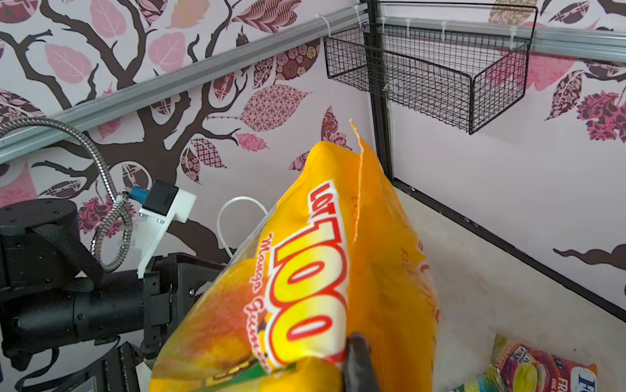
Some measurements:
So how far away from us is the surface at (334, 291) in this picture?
9.8cm
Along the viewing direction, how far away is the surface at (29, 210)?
30.9cm
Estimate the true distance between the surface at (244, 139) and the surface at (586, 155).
63.6cm
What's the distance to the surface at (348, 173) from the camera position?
13.3cm
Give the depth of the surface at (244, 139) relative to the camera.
70.5cm
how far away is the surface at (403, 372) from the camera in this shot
10.1cm
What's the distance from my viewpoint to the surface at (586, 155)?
50.5cm
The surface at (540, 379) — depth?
47.2cm
